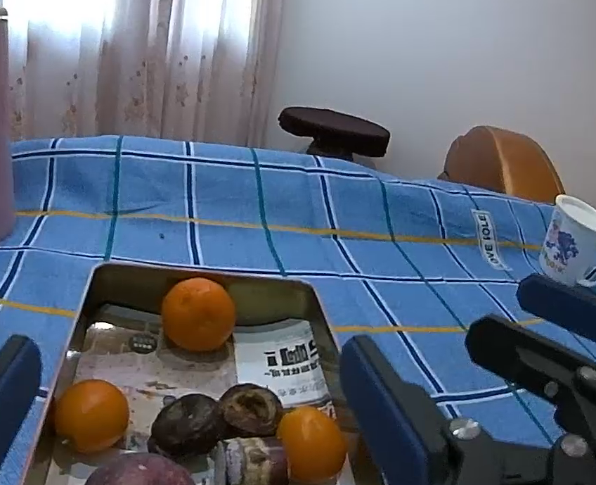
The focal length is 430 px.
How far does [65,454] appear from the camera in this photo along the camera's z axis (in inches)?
6.73

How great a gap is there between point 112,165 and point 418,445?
42.6cm

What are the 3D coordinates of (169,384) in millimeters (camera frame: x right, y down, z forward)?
(-73, 86, 238)

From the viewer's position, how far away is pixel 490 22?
7.090 feet

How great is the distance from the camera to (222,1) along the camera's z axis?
181.6cm

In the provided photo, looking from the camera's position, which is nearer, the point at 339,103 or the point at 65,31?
the point at 65,31

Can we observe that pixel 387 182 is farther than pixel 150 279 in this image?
Yes

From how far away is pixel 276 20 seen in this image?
2.270 metres

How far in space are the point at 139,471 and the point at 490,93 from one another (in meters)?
2.699

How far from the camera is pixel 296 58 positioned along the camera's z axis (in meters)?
2.511

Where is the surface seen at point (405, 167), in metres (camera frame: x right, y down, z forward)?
(0.683, -0.453, 2.608)

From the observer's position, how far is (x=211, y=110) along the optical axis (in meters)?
2.090

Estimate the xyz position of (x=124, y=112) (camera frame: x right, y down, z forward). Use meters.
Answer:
(-0.575, -0.444, 1.319)

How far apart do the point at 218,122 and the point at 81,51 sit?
1.089m

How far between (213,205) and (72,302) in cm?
20.1

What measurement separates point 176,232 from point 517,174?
4.470 feet

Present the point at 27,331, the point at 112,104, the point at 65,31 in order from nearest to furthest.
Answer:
the point at 27,331
the point at 65,31
the point at 112,104

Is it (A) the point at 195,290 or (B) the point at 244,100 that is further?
(B) the point at 244,100

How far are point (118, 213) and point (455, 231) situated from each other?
1.329 feet

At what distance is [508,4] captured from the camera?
6.818 ft

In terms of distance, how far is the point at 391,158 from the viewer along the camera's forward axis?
8.570 feet

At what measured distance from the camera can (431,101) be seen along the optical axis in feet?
8.008

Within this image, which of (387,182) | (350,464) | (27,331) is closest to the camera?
(350,464)
